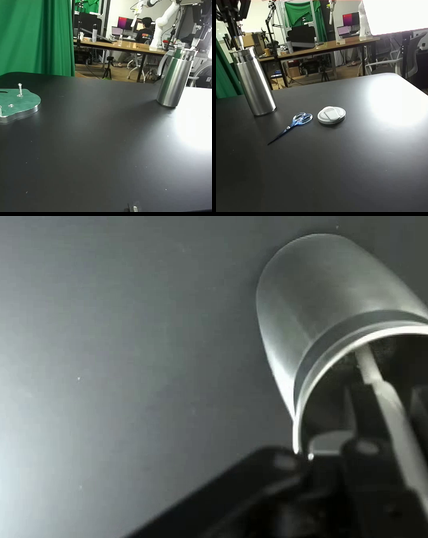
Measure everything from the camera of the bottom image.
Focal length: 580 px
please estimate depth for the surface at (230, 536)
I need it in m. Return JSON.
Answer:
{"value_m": 0.101}
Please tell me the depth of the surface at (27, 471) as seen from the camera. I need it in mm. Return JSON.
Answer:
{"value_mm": 494}
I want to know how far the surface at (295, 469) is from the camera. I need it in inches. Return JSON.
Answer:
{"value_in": 4.6}
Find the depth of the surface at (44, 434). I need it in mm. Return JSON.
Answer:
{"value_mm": 482}
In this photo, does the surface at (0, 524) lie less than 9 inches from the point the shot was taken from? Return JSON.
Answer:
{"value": false}
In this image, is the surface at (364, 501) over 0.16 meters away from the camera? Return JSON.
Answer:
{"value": false}
